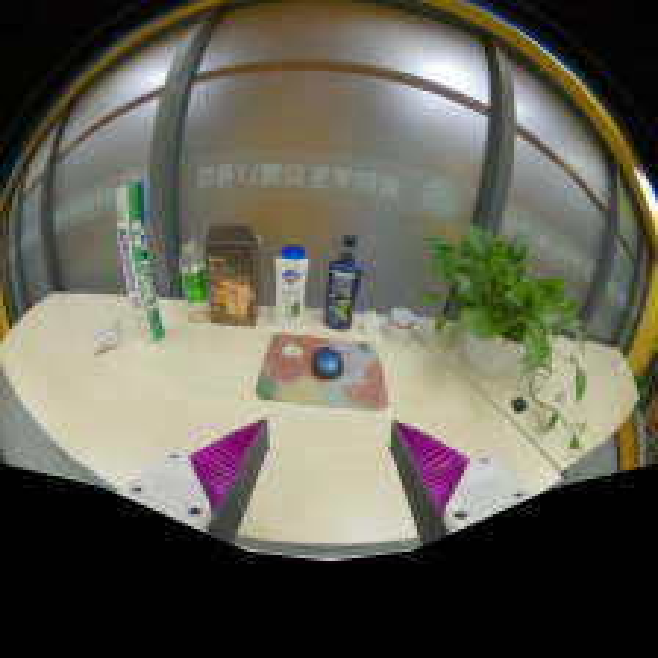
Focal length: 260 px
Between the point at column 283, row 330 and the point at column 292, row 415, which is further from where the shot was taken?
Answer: the point at column 283, row 330
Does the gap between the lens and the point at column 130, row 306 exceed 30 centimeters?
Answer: yes
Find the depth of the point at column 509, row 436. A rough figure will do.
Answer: 41 centimeters
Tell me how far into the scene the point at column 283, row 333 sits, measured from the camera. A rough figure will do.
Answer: 62 centimeters
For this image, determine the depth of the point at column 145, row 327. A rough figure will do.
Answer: 50 centimeters
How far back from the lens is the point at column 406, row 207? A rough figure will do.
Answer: 66 centimeters
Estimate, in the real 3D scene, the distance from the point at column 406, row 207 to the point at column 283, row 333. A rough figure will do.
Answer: 50 centimeters
